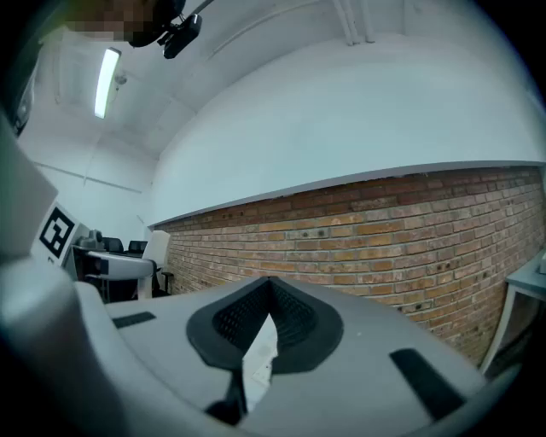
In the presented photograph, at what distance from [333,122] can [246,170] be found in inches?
21.47

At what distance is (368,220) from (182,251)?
1724 mm

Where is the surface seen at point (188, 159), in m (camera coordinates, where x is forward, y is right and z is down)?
(1.276, -0.999, -0.665)

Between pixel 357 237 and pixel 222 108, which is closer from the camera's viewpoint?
pixel 357 237

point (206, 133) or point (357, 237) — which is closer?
point (357, 237)

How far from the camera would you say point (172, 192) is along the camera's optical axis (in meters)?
1.36

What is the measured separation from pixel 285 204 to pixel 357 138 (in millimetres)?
500

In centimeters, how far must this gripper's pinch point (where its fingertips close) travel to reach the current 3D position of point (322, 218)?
59.0

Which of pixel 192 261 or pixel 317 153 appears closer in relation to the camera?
pixel 317 153

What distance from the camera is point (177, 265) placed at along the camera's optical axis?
1.31 meters

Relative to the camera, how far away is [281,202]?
761mm

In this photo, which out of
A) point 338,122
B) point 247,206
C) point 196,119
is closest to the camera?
point 338,122

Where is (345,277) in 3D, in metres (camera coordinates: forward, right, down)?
(0.536, 0.341, 0.296)

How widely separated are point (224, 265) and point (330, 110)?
1213mm

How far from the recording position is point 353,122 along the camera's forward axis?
0.48 metres

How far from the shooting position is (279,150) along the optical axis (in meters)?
0.66

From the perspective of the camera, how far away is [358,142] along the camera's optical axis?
1.517ft

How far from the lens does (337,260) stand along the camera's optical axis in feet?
1.86

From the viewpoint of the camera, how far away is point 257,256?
0.79 meters

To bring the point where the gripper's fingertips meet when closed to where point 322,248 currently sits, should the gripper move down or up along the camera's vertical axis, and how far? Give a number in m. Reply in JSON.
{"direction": "down", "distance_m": 0.112}

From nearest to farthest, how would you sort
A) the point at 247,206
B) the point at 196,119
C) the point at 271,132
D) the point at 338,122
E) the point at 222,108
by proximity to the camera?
the point at 338,122
the point at 271,132
the point at 247,206
the point at 222,108
the point at 196,119

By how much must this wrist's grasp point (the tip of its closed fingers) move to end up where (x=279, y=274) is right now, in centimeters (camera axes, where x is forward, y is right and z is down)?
(59.1, 4.0, 28.0)

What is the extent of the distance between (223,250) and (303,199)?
2.311ft

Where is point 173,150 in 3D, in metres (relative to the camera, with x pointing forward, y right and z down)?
(1.753, -1.722, -1.127)

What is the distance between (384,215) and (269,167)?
0.63 m

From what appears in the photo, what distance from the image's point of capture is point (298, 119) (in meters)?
0.63

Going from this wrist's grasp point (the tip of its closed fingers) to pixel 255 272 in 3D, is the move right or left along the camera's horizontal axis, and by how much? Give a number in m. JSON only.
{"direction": "left", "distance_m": 0.108}
